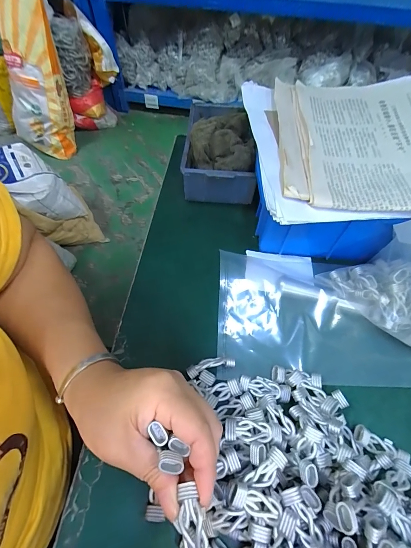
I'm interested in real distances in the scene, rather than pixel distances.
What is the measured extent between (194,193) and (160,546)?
344mm

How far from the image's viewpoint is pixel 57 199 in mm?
1167

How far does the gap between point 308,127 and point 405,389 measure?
278mm

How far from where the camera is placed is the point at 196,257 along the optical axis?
338 mm

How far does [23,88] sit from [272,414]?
7.868 ft

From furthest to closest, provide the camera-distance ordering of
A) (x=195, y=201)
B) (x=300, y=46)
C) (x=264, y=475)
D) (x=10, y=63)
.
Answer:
(x=10, y=63) > (x=300, y=46) > (x=195, y=201) > (x=264, y=475)

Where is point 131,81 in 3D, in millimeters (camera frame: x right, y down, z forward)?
(-552, -1437, 2145)

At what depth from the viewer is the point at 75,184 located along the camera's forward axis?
1626 millimetres

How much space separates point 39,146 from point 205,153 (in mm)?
1958

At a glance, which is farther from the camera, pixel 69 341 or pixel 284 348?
pixel 284 348

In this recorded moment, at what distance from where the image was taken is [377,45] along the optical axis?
131.5cm

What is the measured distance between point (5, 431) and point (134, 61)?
8.305 ft

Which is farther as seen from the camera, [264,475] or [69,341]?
[69,341]

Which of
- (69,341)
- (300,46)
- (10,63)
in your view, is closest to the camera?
(69,341)

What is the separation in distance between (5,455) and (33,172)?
1258 millimetres

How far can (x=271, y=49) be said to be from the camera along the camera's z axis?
140.3 centimetres

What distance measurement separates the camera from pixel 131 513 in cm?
20.6

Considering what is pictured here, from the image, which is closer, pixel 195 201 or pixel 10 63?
pixel 195 201

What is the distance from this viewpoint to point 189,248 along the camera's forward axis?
34.5 centimetres

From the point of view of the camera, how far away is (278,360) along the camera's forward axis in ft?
0.90

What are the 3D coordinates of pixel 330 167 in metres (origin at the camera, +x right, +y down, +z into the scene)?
(0.121, -0.102, 0.274)

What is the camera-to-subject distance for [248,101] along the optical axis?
0.32m

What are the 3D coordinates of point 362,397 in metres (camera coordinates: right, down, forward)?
(0.144, 0.114, 0.253)
